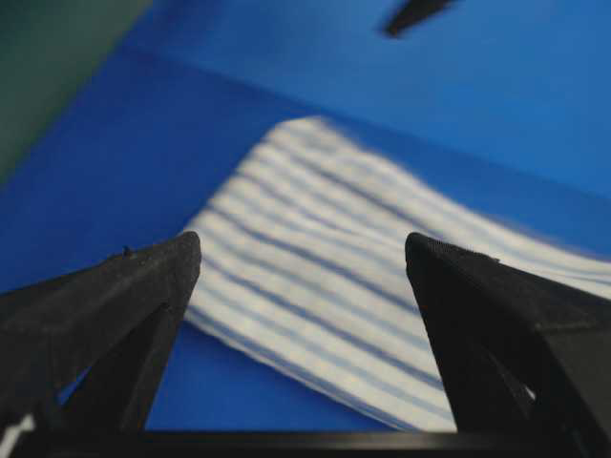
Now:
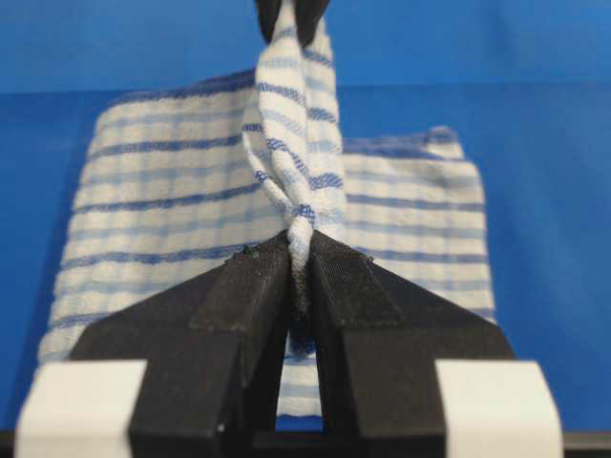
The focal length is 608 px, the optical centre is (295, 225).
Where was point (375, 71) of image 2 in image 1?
out of view
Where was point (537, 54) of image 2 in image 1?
out of view
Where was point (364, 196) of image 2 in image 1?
out of view
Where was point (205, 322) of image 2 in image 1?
on the gripper
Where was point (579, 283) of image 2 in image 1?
out of view
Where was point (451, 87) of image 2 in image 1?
out of view
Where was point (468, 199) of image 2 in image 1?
out of view
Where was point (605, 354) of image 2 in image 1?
out of view
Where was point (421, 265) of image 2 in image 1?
out of view
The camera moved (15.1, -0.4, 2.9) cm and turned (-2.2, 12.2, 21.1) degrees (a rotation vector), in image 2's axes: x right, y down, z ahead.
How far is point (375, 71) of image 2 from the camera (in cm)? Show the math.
Same point in image 1: out of view, so can't triangulate
Depth by eye ≈ 33.3 cm
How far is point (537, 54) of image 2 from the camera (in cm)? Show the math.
Same point in image 1: out of view, so can't triangulate
Depth by eye ≈ 33.7 cm
